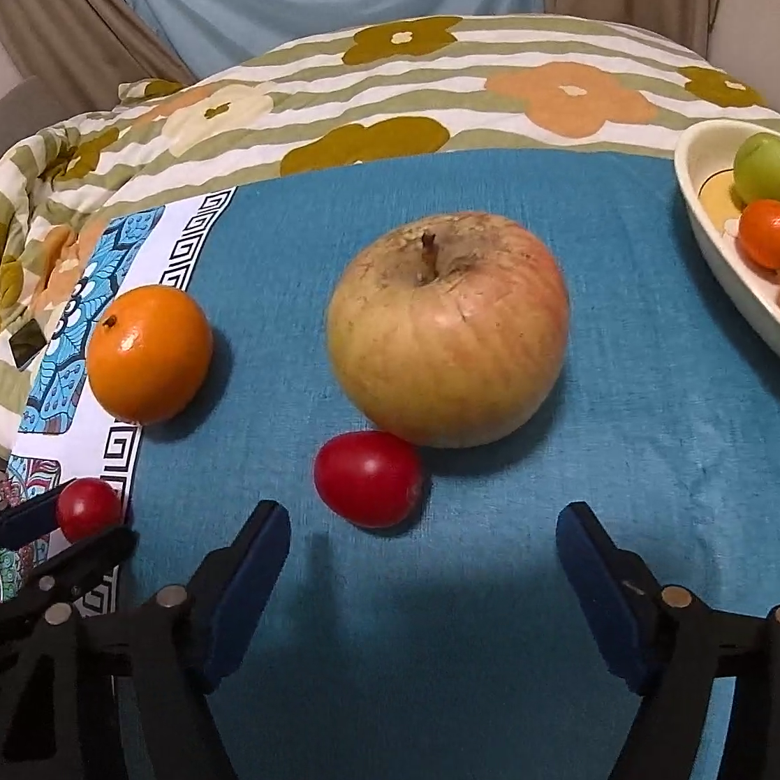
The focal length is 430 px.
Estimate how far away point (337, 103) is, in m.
0.637
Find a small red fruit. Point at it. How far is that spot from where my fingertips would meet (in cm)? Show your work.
Where the fingertips would meet: at (423, 517), depth ≈ 12.9 cm
Small red fruit: at (367, 474), depth ≈ 12.2 cm
Ahead = object depth − fingertip depth = 12.2 − 12.9 = -0.7 cm
Right of the fingertips ≈ -1.6 cm
Down from the fingertips ≈ -1.5 cm
Distance = √(ahead² + right² + down²) = √((-0.7)² + (-1.6)² + (-1.5)²) = 2.3 cm
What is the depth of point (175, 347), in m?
0.146
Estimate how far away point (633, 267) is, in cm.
16.9
